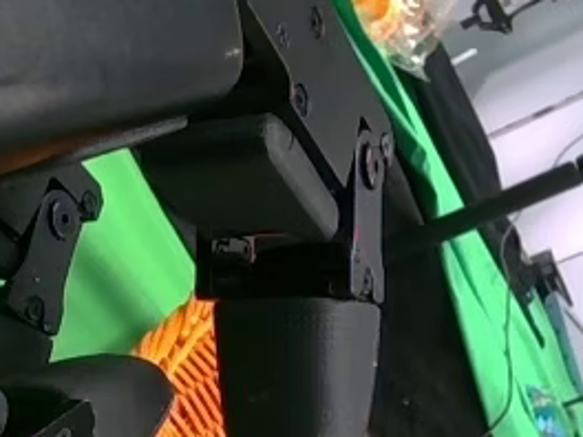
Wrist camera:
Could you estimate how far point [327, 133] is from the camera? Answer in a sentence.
Relative to the camera, point [327, 133] sits at a depth of 0.144 m.
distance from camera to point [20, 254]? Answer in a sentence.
Seen from the camera, point [20, 254] lies at a depth of 0.143 m.
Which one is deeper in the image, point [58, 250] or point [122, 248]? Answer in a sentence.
When point [122, 248] and point [58, 250] are compared by camera distance, the farther is point [122, 248].
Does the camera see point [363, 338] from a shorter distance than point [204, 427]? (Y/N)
Y
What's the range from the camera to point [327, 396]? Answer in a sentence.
Point [327, 396] sits 0.148 m from the camera.
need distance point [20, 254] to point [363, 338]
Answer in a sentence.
The vector from point [20, 254] to point [363, 338] has a length of 0.061 m.
